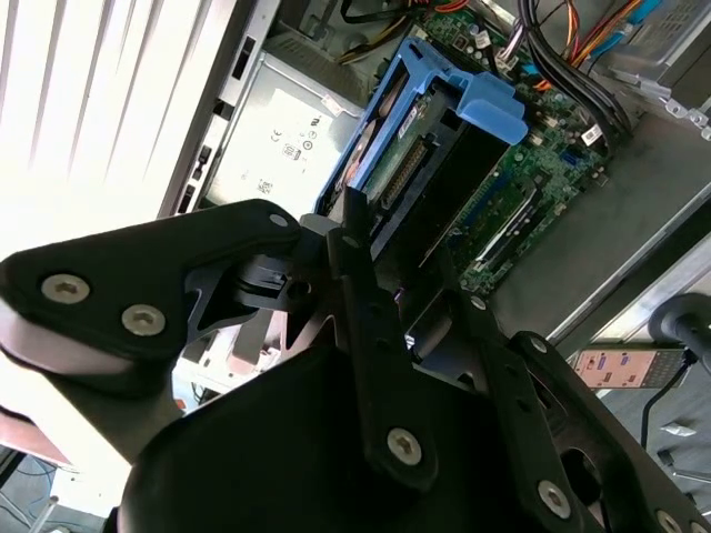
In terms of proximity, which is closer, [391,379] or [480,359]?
[391,379]

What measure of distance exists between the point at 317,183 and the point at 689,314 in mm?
521

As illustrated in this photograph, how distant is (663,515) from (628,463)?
1.1cm

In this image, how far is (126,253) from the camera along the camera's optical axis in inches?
3.09

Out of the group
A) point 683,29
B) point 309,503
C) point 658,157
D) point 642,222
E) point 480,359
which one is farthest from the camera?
point 658,157

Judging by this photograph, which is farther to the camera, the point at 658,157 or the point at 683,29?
the point at 658,157

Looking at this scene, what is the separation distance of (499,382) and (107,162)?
1.709 ft

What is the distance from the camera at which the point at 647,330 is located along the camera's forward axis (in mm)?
582

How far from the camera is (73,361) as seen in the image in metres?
0.064

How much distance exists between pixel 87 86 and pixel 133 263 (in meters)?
0.473

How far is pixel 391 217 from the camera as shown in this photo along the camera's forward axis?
0.134 meters

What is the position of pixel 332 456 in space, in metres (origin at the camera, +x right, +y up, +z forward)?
(-0.003, -0.029, 0.067)

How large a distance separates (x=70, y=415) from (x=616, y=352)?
26.20 inches

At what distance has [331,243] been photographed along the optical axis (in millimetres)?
114

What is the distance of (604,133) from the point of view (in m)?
0.368

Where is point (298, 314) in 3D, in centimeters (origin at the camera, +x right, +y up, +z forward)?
(-1.5, -1.3, 11.5)

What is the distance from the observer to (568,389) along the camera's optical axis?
10.5 centimetres

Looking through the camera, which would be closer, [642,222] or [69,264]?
[69,264]

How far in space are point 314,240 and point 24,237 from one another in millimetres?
583

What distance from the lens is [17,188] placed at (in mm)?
508

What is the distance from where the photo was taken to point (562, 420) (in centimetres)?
10.1

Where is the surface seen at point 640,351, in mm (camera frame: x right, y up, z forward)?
(387, -118, 589)

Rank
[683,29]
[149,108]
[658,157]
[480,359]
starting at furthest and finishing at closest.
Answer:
[149,108] > [658,157] > [683,29] > [480,359]
